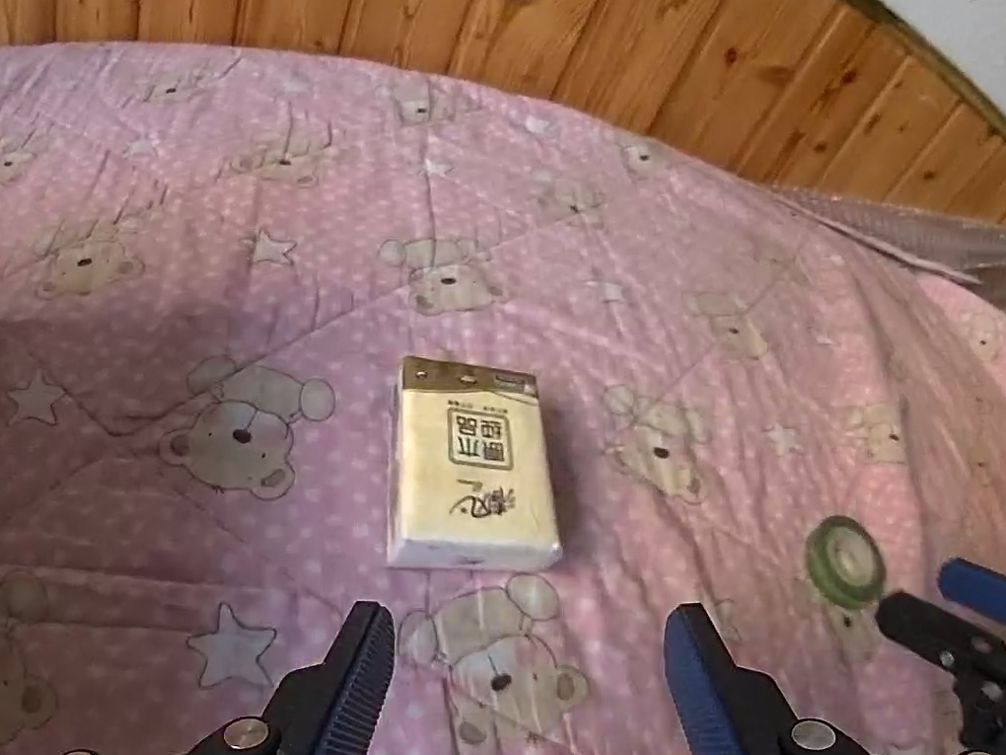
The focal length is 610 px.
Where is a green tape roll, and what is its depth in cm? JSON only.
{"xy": [845, 562], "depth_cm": 26.6}
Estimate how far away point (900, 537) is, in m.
0.280
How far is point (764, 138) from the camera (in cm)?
47.5
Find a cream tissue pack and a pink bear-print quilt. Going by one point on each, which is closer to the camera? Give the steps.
Cream tissue pack: at (470, 468), depth: about 19.9 cm
Pink bear-print quilt: at (296, 278), depth: about 25.0 cm
Depths: 19.9 < 25.0
Closer: cream tissue pack
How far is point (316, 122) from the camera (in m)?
0.326
